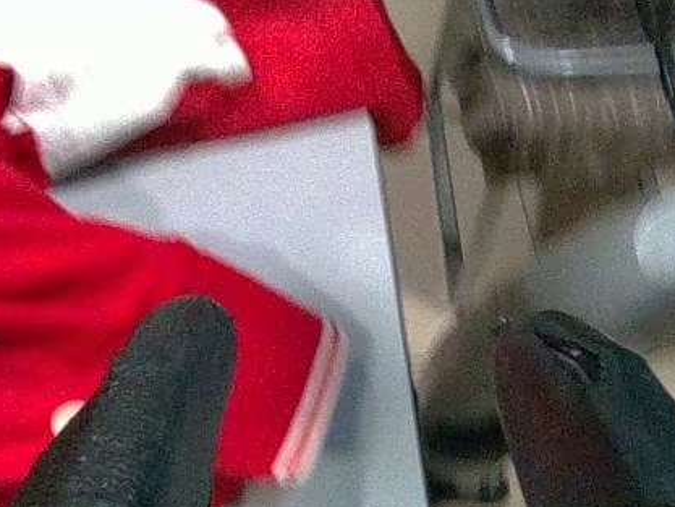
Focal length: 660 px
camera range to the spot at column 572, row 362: 8.1 centimeters
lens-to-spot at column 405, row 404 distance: 20.7 centimeters
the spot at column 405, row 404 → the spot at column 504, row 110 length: 61.9 centimeters
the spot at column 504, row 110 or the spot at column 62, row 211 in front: The spot at column 62, row 211
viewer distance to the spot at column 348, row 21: 30.4 centimeters
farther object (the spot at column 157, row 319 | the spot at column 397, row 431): The spot at column 397, row 431
